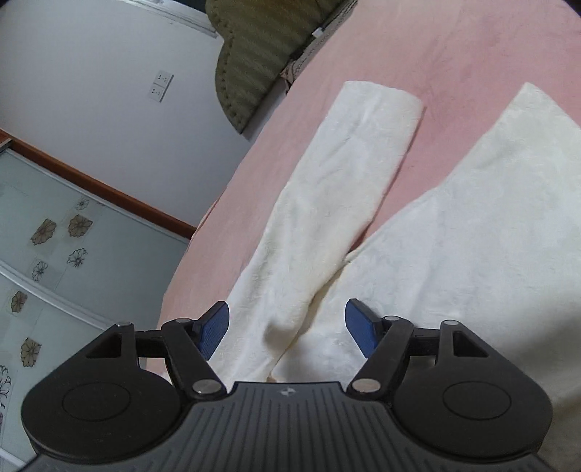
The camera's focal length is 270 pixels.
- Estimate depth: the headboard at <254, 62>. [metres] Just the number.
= 1.110
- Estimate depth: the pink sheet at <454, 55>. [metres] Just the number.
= 0.150
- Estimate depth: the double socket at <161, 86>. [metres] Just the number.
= 1.173
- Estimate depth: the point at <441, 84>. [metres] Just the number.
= 0.158
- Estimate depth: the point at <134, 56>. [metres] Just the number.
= 1.025
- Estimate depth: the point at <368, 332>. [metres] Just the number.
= 0.105
